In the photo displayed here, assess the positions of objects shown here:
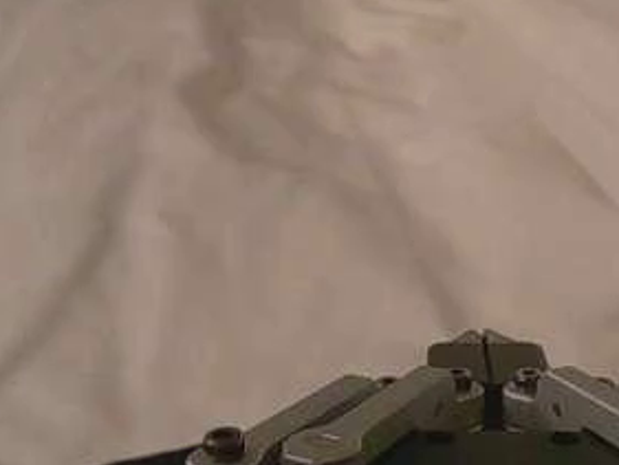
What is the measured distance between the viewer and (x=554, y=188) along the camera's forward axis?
0.35 m

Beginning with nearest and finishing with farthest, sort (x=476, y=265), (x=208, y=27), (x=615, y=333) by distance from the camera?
(x=615, y=333) → (x=476, y=265) → (x=208, y=27)

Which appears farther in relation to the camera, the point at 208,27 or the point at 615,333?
the point at 208,27

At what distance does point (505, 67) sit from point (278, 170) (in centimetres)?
12.8

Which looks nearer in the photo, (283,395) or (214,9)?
(283,395)

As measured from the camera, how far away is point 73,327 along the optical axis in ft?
1.29

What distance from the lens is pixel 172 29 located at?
61.4cm

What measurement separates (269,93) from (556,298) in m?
0.28

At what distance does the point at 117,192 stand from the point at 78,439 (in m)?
0.15

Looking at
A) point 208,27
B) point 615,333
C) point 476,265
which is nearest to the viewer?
point 615,333

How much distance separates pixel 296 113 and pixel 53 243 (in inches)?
6.00

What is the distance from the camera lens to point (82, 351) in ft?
1.25

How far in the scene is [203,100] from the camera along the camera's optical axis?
0.52 meters

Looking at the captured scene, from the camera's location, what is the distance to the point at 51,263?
0.43 m

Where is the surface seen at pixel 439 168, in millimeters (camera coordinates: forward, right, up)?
(418, 64, 32)

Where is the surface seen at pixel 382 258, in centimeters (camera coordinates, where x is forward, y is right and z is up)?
(37.4, 3.2, -1.1)

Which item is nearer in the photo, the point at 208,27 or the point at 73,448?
the point at 73,448

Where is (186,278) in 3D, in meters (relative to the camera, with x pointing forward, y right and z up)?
(0.399, -0.053, -0.020)

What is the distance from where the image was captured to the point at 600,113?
31.0 centimetres

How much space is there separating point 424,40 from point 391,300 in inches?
9.42

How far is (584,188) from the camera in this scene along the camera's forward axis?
34.1 cm

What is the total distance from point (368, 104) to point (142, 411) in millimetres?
238

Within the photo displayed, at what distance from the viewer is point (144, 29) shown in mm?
629
